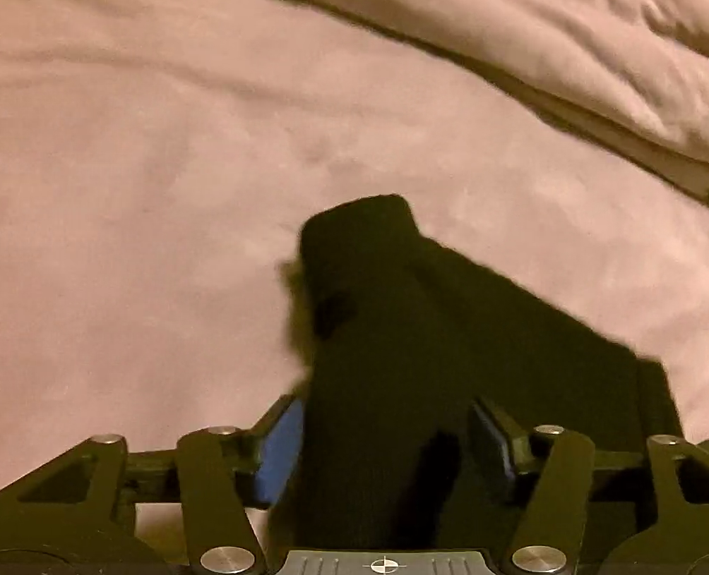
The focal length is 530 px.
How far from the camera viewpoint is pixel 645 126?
46.6 centimetres

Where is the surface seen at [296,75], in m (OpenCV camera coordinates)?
(-0.038, -0.135, 0.319)

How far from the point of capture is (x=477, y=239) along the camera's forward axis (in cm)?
29.4

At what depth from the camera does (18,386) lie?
0.147 metres

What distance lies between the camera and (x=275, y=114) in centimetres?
28.1

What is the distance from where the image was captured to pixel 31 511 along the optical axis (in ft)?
0.213

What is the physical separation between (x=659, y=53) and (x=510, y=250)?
0.362 metres

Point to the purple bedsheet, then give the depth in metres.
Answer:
(63,165), 0.203 metres

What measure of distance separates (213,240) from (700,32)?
0.589 m

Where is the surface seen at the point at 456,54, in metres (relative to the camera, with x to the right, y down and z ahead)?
(0.089, -0.208, 0.434)

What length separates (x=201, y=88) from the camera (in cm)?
26.8

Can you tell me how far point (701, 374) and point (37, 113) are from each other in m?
0.444

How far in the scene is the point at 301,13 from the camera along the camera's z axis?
39.1cm

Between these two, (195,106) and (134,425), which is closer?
(134,425)

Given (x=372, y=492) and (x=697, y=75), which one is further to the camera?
(x=697, y=75)

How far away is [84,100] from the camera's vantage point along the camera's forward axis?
0.228m

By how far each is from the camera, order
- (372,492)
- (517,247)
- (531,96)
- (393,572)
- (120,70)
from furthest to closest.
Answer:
(531,96) > (517,247) > (120,70) > (372,492) > (393,572)

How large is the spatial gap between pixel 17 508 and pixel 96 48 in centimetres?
27.0
